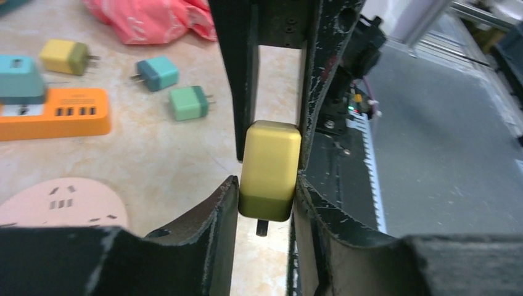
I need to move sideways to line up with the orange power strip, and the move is 23.3 centimeters left.
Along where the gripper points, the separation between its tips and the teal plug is 13.5 centimeters.
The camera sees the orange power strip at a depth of 28.7 centimeters.
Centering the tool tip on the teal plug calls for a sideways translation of 24.0 centimeters left.
